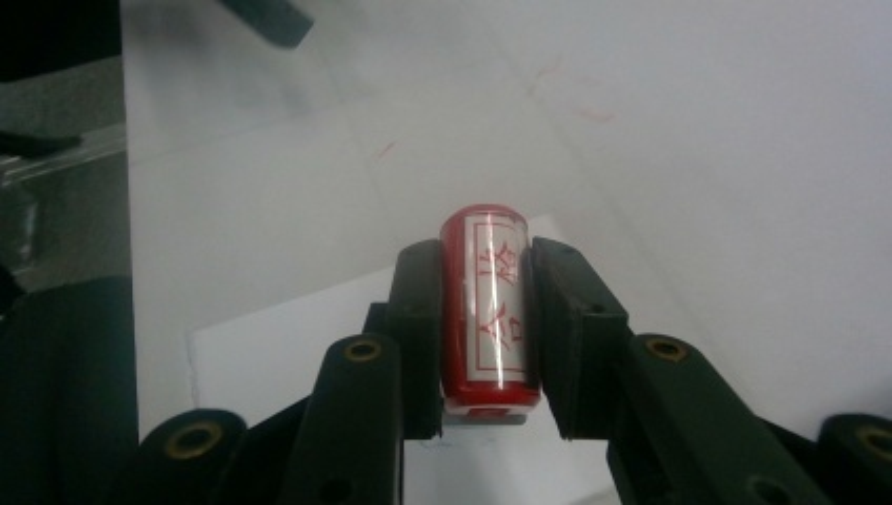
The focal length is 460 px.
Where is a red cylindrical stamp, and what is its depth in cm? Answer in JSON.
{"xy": [491, 377], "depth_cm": 8.5}
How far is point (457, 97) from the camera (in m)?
0.23
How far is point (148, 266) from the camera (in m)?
0.19
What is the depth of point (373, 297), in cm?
17.7
